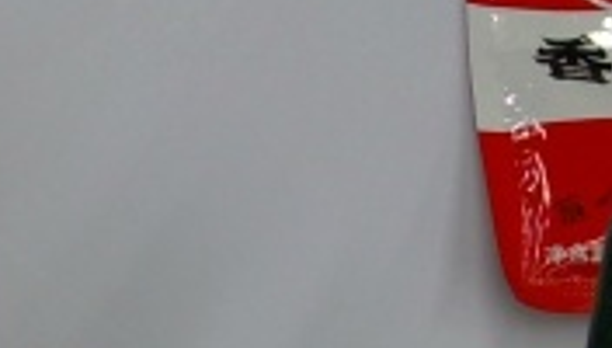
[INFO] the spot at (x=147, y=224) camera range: 241 mm
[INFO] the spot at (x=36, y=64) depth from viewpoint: 269 mm
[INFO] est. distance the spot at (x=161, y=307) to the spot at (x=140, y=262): 17 mm
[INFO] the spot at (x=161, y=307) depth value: 228 mm
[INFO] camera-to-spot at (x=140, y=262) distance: 234 mm
